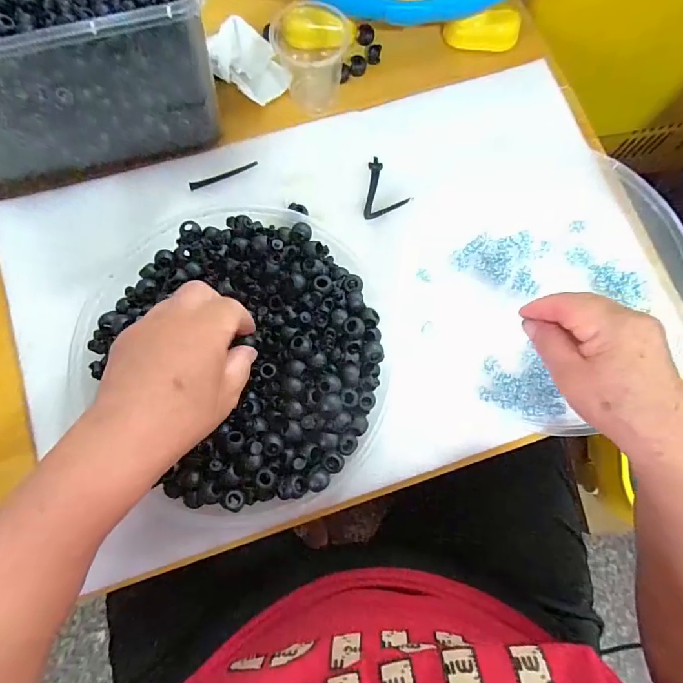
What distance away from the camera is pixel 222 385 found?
245 mm

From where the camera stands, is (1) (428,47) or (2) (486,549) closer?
(2) (486,549)

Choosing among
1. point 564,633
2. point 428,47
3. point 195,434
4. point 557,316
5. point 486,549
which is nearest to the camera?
point 195,434

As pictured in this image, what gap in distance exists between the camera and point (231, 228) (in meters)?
0.33

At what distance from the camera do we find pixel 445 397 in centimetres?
34.1

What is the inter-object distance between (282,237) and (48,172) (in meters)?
0.22

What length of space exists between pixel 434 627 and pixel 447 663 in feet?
0.22

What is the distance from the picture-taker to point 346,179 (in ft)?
1.25

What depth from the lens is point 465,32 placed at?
443mm

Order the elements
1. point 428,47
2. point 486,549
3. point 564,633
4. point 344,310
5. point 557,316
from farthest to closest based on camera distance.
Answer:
point 428,47 → point 486,549 → point 564,633 → point 344,310 → point 557,316

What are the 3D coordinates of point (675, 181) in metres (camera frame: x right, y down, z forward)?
(0.989, -0.475, 1.264)

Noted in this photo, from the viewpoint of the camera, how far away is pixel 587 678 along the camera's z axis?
7.73 inches

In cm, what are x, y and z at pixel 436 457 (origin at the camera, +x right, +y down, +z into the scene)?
(7.4, 9.0, 33.2)

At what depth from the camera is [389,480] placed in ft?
1.08

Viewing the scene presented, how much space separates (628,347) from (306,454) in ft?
0.67

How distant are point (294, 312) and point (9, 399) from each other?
254mm

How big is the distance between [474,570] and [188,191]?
44.8 centimetres

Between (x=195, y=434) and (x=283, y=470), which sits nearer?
(x=195, y=434)

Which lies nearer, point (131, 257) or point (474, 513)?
point (131, 257)

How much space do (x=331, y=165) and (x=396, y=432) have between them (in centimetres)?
24.1

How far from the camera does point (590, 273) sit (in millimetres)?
370

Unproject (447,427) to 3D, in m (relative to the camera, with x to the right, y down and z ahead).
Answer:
(0.083, 0.067, 0.335)

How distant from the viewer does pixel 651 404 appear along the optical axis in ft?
0.78
